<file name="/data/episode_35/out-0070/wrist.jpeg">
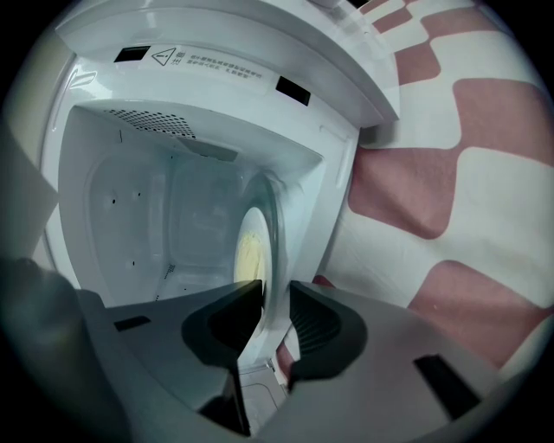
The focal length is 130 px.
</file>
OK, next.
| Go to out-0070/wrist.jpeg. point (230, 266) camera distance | 34 cm |
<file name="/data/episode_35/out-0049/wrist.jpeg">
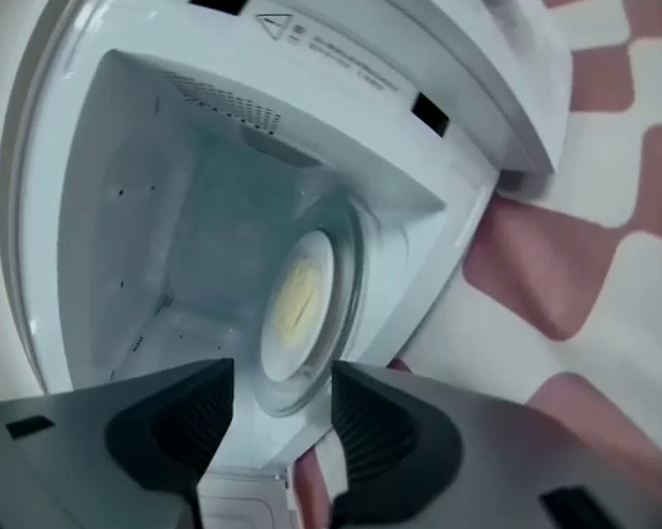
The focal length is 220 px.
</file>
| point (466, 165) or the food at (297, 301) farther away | The food at (297, 301) |
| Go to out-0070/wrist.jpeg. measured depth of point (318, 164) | 9 cm |
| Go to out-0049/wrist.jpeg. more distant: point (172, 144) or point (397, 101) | Point (172, 144) |
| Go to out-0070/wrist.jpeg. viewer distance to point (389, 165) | 8 cm |
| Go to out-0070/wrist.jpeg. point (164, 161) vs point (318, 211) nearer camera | Point (318, 211) |
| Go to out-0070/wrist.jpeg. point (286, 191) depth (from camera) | 13 cm |
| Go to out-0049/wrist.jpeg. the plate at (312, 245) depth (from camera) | 21 cm |
